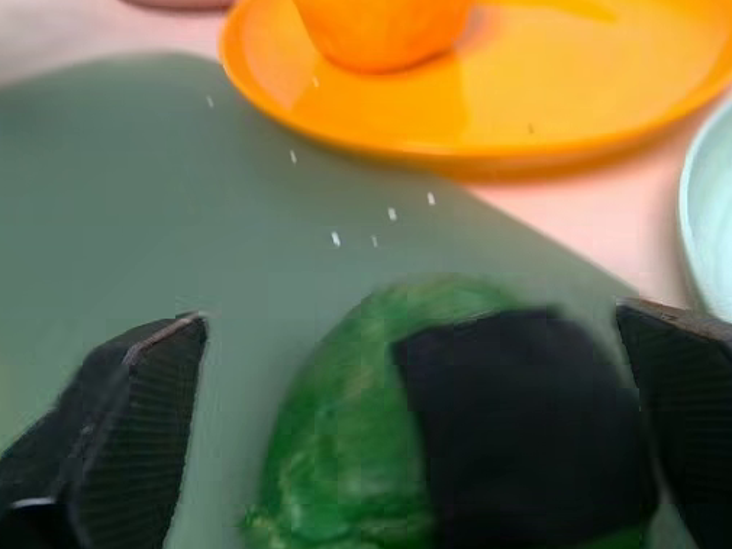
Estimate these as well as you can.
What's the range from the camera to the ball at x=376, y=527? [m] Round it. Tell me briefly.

Looking through the camera, the ball at x=376, y=527 is about 0.07 metres away.

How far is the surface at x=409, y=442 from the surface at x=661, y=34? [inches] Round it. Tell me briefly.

The distance from the surface at x=409, y=442 to the surface at x=661, y=34 is 9 inches.

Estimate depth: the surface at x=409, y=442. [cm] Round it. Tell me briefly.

Looking through the camera, the surface at x=409, y=442 is about 7 centimetres away.

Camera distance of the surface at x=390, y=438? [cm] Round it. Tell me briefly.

Along the camera's viewing axis, the surface at x=390, y=438 is 8 centimetres out.

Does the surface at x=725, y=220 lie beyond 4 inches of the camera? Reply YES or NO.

YES

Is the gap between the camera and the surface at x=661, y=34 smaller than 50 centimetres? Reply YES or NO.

YES

